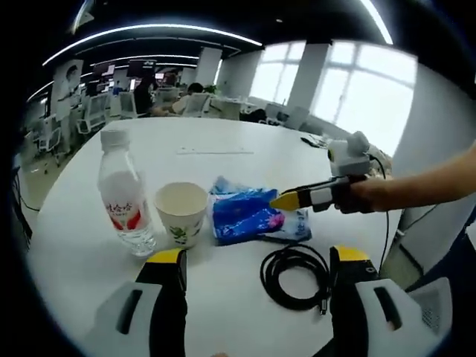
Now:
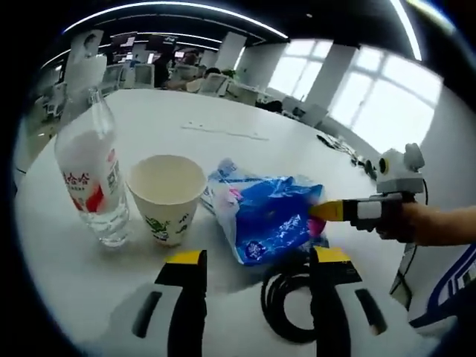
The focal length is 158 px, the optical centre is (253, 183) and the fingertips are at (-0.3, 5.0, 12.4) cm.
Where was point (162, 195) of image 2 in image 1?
[180, 209]
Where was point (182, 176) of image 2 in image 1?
[191, 195]
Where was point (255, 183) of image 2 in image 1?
[240, 192]
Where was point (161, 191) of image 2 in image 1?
[176, 208]
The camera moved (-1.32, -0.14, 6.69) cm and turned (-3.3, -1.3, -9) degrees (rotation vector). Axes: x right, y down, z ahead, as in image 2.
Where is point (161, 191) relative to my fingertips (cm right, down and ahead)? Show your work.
In image 1: (176, 208)
Lens distortion: too large to triangulate
Depth ≈ 14.4 cm
Right of the camera ≈ -9.7 cm
Down from the camera ≈ 0.8 cm
Offset = (right, down, depth) − fingertips = (-9.7, 0.8, 14.4) − (-0.3, 5.0, 12.4) = (-9.4, -4.2, 2.0) cm
Between the fingers? no
